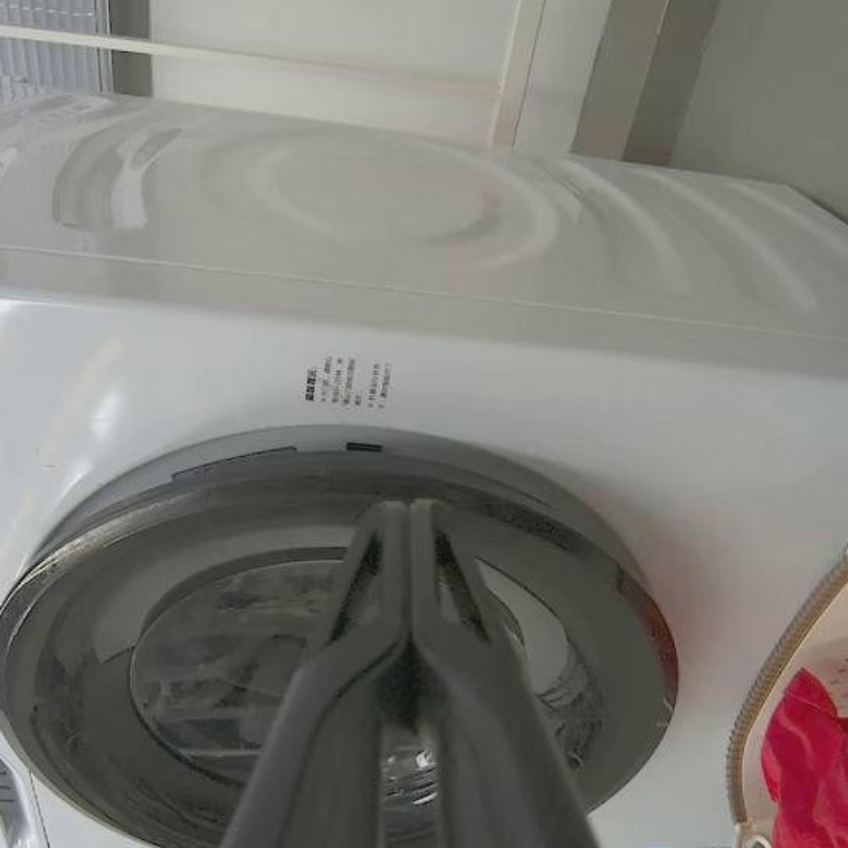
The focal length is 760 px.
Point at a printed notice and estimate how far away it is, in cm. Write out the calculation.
Location: (348, 382)
Edge pixels: (303, 378), (392, 385)
Apparent span = √((392 - 303)² + (385 - 378)²) = 89 px
Physical span ≈ 5.2 cm
Distance = focal length · physical span / apparent span = 760 · 5.2 / 89 = 44.4 cm
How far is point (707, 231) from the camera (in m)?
0.63
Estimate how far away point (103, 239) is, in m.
0.47
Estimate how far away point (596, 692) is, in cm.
55.9
